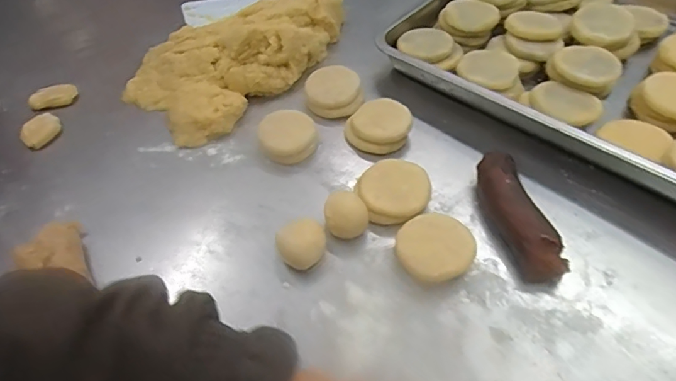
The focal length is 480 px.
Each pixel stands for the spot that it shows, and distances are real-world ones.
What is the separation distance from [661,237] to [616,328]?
10.9 cm

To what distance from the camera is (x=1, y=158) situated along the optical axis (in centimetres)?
50.7

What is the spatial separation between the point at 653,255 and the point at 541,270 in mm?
108

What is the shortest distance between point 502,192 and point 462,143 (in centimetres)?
11.3

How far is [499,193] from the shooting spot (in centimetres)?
42.6

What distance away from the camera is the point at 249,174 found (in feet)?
1.608

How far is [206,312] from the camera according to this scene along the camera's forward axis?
26.7 centimetres

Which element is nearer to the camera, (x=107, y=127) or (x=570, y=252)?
(x=570, y=252)

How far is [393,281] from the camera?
415 millimetres

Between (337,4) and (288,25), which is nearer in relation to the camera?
(288,25)

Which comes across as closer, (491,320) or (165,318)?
(165,318)

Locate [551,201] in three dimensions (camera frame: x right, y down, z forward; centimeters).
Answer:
(19.6, 0.9, 45.7)

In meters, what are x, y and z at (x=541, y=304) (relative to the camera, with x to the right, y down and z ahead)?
(0.162, 0.091, 0.401)

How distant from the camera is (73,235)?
1.409 ft

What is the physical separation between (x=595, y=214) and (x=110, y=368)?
1.367ft

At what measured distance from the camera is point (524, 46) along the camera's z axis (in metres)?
0.556

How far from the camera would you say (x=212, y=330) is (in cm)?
25.9

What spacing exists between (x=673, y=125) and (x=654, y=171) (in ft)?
0.352

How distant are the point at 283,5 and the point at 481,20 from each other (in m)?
0.243

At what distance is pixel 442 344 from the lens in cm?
37.9

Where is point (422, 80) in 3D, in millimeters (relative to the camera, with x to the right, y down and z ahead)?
(97, -128, 557)

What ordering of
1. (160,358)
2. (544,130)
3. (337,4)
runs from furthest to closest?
(337,4)
(544,130)
(160,358)

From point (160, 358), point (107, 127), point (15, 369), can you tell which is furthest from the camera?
point (107, 127)
